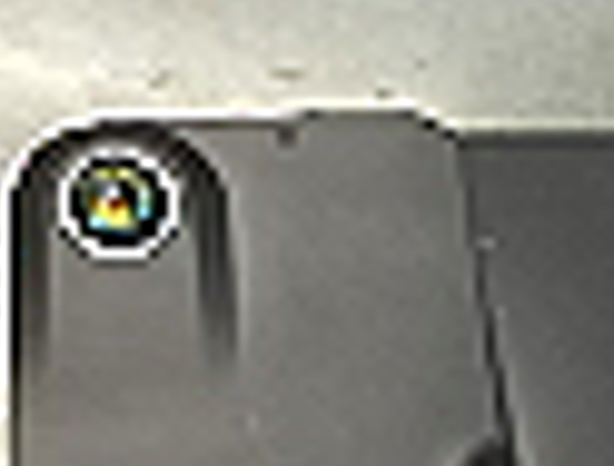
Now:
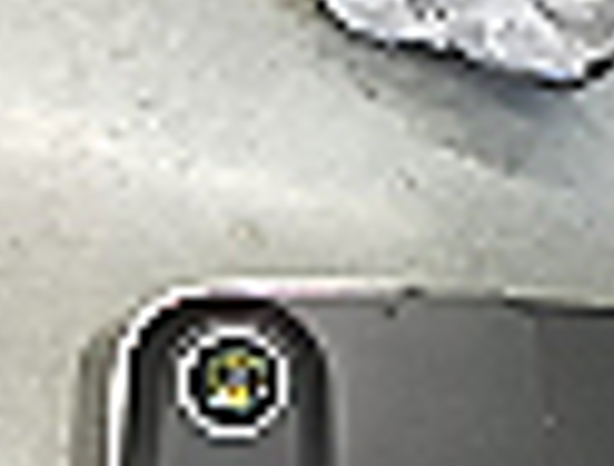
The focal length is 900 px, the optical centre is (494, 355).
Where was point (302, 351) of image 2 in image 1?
[193, 173]
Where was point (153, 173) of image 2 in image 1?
[101, 67]
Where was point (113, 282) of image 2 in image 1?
hidden
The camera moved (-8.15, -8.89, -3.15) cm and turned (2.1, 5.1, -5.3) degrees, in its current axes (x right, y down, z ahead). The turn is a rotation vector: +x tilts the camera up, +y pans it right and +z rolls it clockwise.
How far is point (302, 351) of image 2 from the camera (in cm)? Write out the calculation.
In image 1: (193, 173)
Lens distortion: small
Without the rotation = (193, 173) rotated by (-2.1, -5.1, 5.3) degrees = (121, 170)
Disparity in x = 121 − 302 = -181 px
Pixels from centre = 121 − 494 = -373 px
Depth = (focal length × move right − pixels from centre × move ahead) / disparity = (900 × (-8.15) − (-373) × (-3.15)) / (-181) = (-7335 − 1174.95) / (-181) = -8509.95 / (-181) = 47.0 cm
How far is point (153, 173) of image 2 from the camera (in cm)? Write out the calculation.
In image 1: (101, 67)
Lens distortion: small
Without the rotation = (101, 67) rotated by (-2.1, -5.1, 5.3) degrees = (35, 52)
Disparity in y = 52 − 173 = -121 px
Pixels from centre = 52 − 355 = -303 px
Depth = (focal length × move down − pixels from centre × move ahead) / disparity = (900 × (-8.89) − (-303) × (-3.15)) / (-121) = (-8001 − 954.45) / (-121) = -8955.45 / (-121) = 74.0 cm
